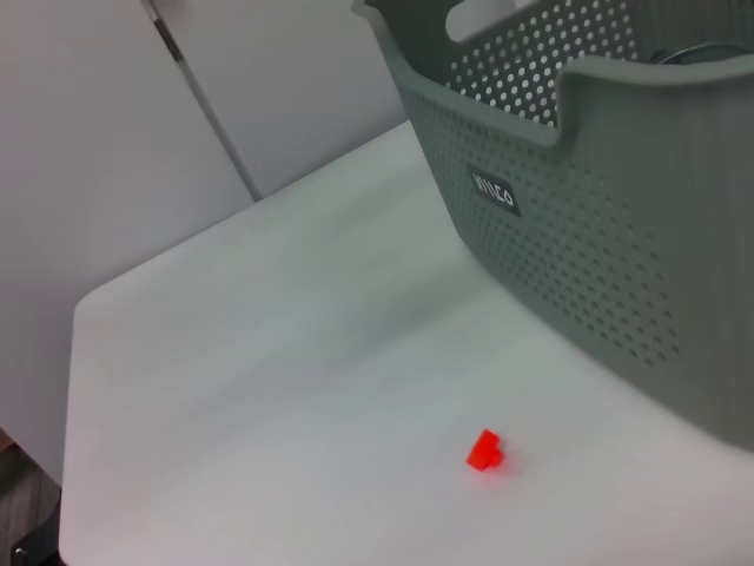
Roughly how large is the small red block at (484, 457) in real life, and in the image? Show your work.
True size ≈ 2.0 cm
Edge pixels: (478, 470), (497, 436)
Apparent size = sqrt((497 - 478)^2 + (470 - 436)^2) = 39 px
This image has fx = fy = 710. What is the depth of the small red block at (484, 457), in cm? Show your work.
Depth = focal length * true size / apparent size = 710 * 2.0 / 39 = 36.4 cm
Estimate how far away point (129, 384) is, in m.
0.596
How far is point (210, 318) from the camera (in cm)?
62.8
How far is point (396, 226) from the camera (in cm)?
62.6
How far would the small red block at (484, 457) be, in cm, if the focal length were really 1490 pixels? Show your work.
Depth = focal length * true size / apparent size = 1490 * 2.0 / 39 = 76.4 cm
